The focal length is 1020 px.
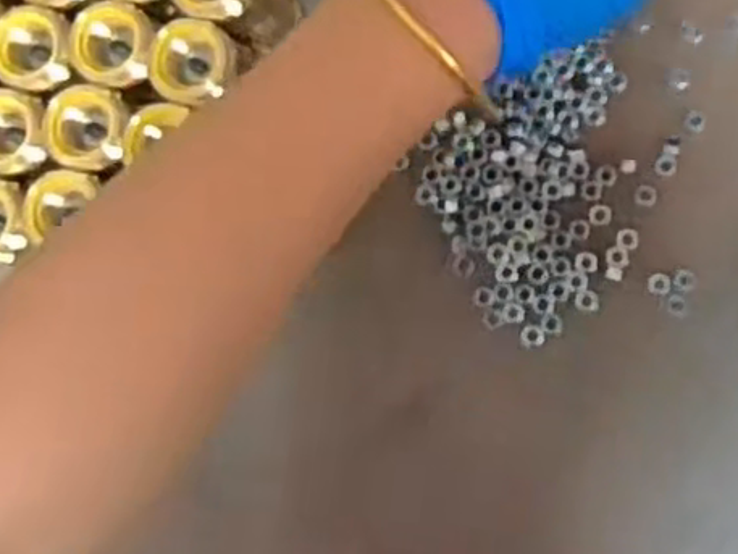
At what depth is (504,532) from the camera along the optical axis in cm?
39.2

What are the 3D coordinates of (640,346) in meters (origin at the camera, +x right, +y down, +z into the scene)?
(0.104, 0.027, 0.383)

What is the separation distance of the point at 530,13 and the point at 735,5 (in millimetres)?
122

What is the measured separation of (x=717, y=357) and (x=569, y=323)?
57mm

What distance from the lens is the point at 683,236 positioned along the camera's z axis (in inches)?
14.88

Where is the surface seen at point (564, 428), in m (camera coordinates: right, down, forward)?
(0.076, 0.058, 0.390)

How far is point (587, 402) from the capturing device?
38.8 centimetres

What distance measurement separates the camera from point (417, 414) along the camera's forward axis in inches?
15.69

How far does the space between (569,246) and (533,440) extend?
7.6 centimetres

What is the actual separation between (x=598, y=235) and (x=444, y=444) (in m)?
0.100

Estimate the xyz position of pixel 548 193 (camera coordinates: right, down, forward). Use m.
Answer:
(0.071, -0.033, 0.392)

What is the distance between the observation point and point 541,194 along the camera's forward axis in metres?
0.392

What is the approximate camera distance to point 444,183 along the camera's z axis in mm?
402

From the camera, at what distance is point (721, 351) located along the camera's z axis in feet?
1.227

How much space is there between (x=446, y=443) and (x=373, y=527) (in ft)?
0.138

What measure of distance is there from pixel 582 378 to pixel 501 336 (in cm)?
3.5

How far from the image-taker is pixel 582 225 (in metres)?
0.388

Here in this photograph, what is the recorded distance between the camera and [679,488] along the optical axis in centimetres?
37.8
